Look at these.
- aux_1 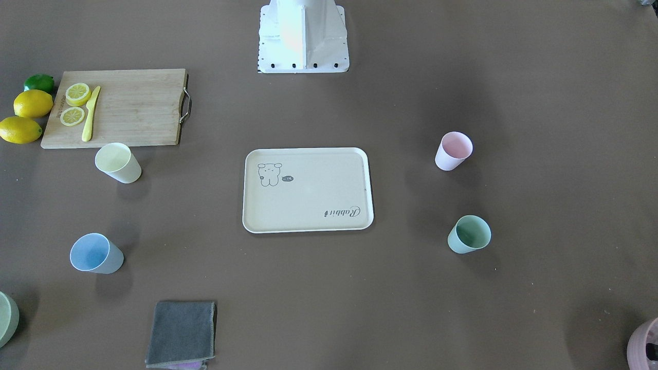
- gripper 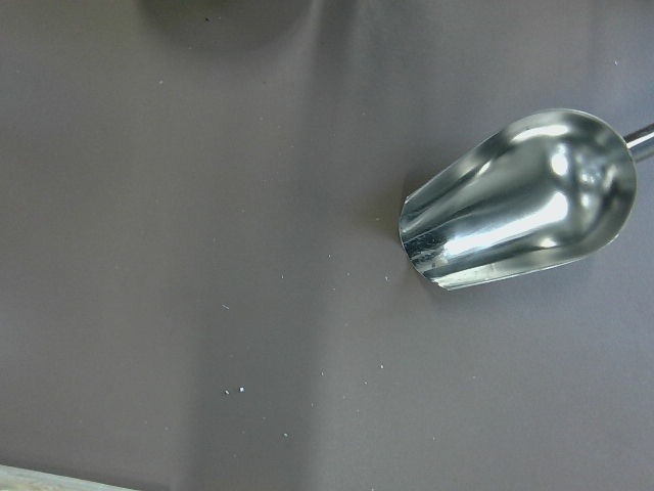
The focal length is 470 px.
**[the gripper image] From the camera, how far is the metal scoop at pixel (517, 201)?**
Close to 312 mm.

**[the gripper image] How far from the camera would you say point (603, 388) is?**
About 329 mm from the camera.

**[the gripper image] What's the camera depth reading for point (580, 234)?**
Around 306 mm.

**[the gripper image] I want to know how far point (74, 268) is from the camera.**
Estimated at 353 mm.

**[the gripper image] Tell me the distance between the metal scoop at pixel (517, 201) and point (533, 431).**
Close to 161 mm.

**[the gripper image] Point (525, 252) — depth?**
That's 313 mm.

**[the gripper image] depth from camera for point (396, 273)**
Roughly 340 mm.

